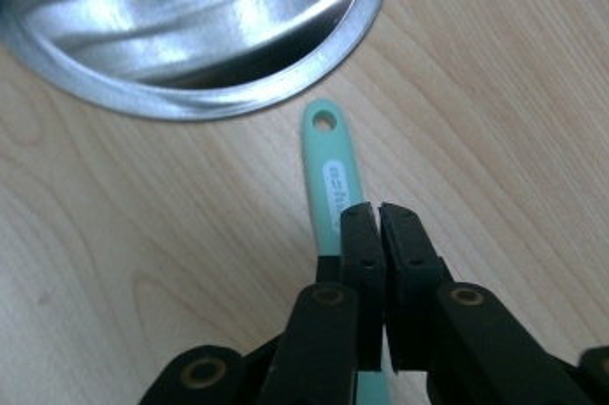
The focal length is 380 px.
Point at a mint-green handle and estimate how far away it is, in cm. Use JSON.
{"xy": [332, 176], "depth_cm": 12.8}
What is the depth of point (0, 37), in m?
0.119
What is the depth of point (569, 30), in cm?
15.5
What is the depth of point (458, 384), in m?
0.061
